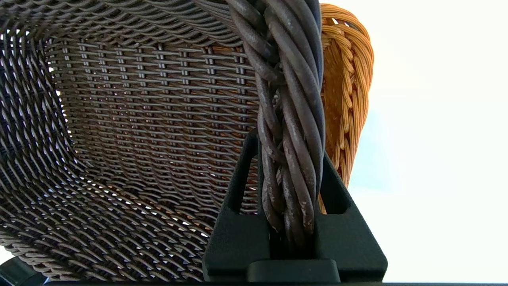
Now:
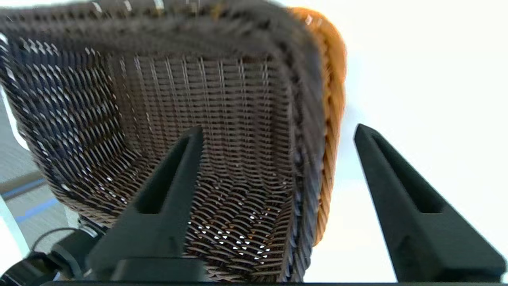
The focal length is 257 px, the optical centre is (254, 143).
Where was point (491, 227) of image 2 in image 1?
[495, 224]
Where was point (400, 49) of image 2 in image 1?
[412, 39]
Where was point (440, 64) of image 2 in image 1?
[453, 56]
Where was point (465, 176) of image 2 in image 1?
[472, 173]
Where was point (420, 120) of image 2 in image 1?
[428, 114]
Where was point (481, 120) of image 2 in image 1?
[493, 116]
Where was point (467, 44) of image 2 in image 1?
[484, 35]
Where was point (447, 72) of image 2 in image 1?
[460, 65]
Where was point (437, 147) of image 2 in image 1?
[445, 142]
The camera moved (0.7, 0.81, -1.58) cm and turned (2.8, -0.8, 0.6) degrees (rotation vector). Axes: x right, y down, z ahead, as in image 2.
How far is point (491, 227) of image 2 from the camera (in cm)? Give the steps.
Match in image 1: (495, 224)
Lens distortion: small
Without the rotation = (495, 224) rotated by (-2.8, 0.8, -0.6) degrees = (507, 237)
Shift in x = 507 - 491 = 16 px
Pixels from centre = 507 - 254 = 253 px
Depth = (focal length · move right - pixels from centre · move ahead) / shift = (257 · 0.7 - 253 · (-1.58)) / 16 = (179.9 - (-399.74)) / 16 = 579.64 / 16 = 36.2 cm
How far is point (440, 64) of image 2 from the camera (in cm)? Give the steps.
Match in image 1: (453, 56)
Lens distortion: small
Without the rotation = (453, 56) rotated by (-2.8, 0.8, -0.6) degrees = (455, 67)
Shift in x = 455 - 440 = 15 px
Pixels from centre = 455 - 254 = 201 px
Depth = (focal length · move right - pixels from centre · move ahead) / shift = (257 · 0.7 - 201 · (-1.58)) / 15 = (179.9 - (-317.58)) / 15 = 497.48 / 15 = 33.2 cm
